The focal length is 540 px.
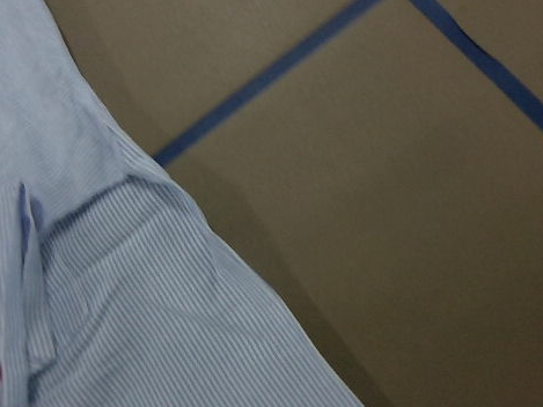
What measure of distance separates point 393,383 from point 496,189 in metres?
0.101

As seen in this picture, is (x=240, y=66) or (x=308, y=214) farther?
(x=240, y=66)

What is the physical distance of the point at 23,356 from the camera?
26.4cm

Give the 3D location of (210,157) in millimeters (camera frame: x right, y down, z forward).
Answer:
(-32, -24, 282)

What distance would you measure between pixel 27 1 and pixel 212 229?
18.9 cm

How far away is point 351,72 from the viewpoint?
10.88 inches

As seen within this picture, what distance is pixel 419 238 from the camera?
0.252 m

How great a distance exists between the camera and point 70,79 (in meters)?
0.307

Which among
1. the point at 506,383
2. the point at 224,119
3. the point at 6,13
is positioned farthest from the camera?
the point at 6,13

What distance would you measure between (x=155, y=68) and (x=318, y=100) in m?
0.095

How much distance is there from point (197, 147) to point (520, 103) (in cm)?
16.2

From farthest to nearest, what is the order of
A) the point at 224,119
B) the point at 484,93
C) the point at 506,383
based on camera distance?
the point at 224,119
the point at 484,93
the point at 506,383

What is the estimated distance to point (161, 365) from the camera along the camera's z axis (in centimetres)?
25.6

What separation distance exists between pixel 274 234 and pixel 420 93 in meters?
0.101

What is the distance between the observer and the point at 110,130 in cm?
29.0

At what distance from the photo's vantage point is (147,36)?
1.005ft

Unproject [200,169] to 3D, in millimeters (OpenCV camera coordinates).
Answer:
(-37, -18, 281)

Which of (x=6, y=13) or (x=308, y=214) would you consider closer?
(x=308, y=214)

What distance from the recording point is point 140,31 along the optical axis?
0.308 m

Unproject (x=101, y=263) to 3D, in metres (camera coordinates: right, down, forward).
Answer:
(-0.088, 0.031, 0.277)

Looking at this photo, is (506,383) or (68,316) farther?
(68,316)

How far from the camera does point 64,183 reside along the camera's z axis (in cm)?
29.1
